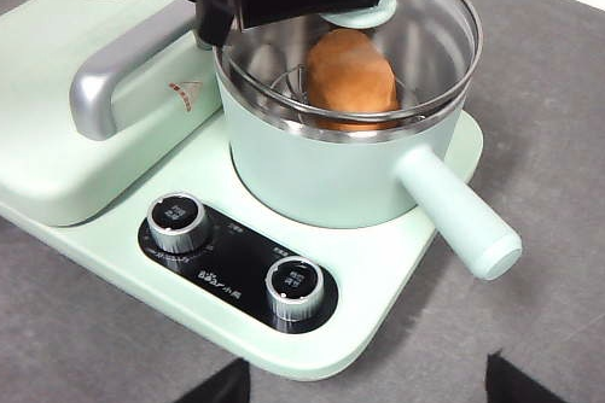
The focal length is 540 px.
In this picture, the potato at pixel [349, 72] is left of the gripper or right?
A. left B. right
A
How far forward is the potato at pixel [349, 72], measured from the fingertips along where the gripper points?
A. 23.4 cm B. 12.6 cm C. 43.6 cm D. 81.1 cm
A
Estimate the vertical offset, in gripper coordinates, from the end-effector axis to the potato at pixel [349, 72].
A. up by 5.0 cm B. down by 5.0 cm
A
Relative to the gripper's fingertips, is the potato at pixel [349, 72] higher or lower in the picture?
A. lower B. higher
B
